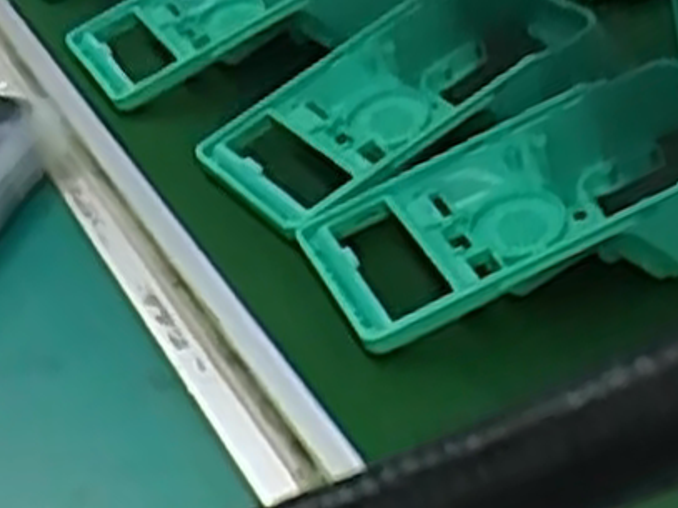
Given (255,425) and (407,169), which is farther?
(407,169)

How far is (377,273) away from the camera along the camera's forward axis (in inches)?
19.89

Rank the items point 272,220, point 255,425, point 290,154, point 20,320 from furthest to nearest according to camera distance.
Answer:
point 290,154 → point 272,220 → point 20,320 → point 255,425

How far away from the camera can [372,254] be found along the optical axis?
0.513m

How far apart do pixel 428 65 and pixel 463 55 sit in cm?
2.0

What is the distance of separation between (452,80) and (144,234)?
0.185 meters

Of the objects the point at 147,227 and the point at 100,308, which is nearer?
the point at 100,308

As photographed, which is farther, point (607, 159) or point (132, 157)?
point (132, 157)

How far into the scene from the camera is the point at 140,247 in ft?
1.730

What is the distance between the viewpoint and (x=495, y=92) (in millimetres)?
544

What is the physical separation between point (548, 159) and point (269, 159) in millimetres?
126

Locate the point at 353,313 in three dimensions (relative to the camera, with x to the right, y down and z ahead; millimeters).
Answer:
(5, 23, 484)

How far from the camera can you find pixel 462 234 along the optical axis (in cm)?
50.7

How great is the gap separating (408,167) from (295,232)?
2.12 inches

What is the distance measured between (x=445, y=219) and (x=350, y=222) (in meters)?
0.039

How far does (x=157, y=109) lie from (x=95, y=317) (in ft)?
0.532

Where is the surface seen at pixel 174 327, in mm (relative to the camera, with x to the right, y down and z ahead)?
(-61, 27, 472)

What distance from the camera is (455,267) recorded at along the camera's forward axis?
0.491m

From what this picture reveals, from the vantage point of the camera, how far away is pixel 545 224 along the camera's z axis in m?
0.505

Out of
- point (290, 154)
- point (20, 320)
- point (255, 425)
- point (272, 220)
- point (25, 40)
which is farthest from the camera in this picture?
point (25, 40)

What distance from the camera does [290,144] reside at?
580 mm

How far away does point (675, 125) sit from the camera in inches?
21.66

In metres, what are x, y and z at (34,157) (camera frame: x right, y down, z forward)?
(-0.141, -0.045, 0.585)
